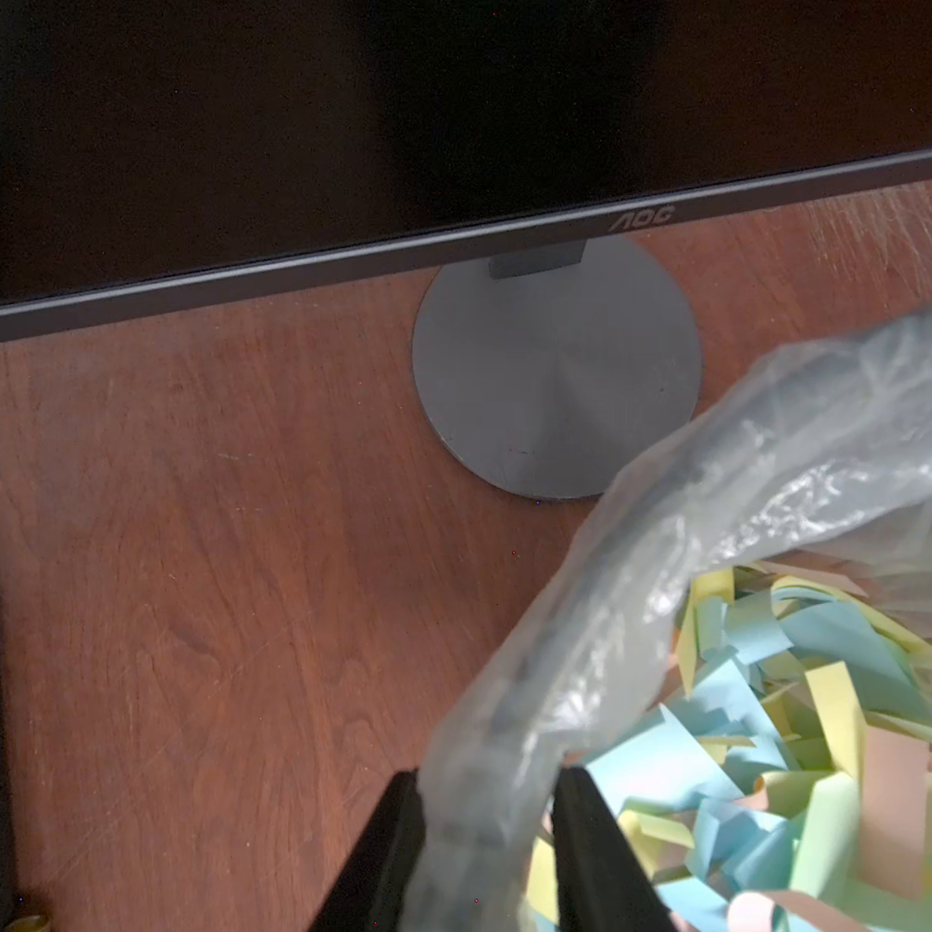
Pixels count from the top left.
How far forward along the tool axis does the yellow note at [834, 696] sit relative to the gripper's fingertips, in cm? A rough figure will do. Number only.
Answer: 7
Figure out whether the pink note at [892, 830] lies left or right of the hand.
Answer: right
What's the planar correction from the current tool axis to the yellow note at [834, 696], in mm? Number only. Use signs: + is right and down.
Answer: (118, 59)
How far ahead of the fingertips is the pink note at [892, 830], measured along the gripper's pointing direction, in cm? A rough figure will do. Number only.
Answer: 5
